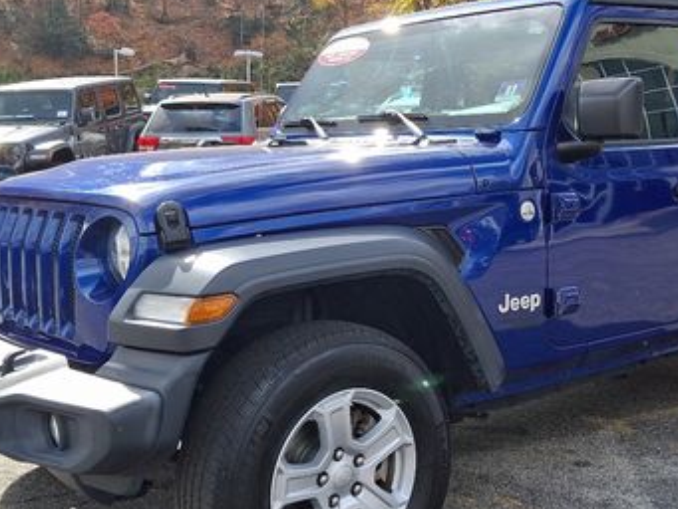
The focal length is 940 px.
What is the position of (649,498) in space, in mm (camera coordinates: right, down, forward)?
(1202, 944, 3584)

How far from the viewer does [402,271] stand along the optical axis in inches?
110

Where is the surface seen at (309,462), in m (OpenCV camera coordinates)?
(-0.09, 0.60, 2.73)

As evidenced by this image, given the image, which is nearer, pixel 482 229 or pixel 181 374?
pixel 181 374

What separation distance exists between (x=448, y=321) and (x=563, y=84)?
0.98 m

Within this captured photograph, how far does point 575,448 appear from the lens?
13.7 feet

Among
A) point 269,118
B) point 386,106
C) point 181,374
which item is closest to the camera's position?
point 181,374

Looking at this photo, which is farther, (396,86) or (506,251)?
(396,86)

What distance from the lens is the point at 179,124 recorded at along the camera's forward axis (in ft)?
42.1

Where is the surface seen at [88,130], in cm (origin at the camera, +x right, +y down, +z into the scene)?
(-345, -171, 1323)

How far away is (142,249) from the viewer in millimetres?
2577

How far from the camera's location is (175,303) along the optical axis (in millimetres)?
2461

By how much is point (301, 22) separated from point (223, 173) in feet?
166

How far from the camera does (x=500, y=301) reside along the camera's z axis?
10.2 feet

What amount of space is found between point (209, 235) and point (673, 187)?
1.97 meters

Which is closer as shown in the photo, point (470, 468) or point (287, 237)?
point (287, 237)

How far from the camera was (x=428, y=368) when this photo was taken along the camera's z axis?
3168mm

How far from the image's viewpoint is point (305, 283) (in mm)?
2627

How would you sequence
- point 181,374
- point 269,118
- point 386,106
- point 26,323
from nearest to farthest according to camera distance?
point 181,374
point 26,323
point 386,106
point 269,118

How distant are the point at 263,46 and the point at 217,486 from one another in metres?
50.5

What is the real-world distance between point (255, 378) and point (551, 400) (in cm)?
273

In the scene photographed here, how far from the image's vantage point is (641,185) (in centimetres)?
353

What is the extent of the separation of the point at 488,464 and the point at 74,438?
206 centimetres
